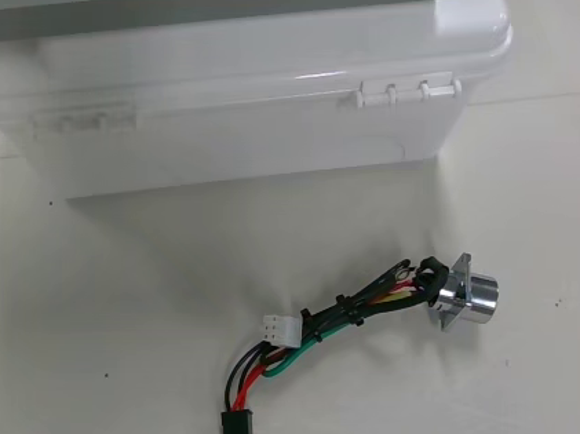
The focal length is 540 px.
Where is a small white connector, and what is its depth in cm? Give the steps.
Location: (284, 329)
Endpoints: (282, 316), (282, 347)
Size in the image = 347 - 316 = 31 px
Actual size ~ 1.5 cm
Distance = focal length * actual size / size in the image = 540 * 1.5 / 31 = 26.1 cm
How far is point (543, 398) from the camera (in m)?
0.28
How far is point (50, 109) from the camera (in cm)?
23.6
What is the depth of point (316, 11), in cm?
21.3
